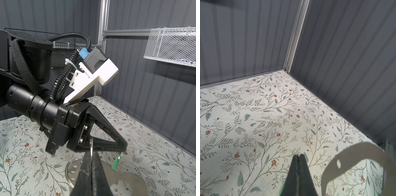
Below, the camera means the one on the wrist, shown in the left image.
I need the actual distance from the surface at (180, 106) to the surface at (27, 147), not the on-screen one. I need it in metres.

0.710 m.

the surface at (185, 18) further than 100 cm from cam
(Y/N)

N.

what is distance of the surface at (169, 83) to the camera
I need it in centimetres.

55.7 cm.

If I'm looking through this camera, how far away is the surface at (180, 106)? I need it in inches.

21.3 in.

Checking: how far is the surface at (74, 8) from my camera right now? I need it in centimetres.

65.4 cm.

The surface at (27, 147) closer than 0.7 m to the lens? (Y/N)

Y.

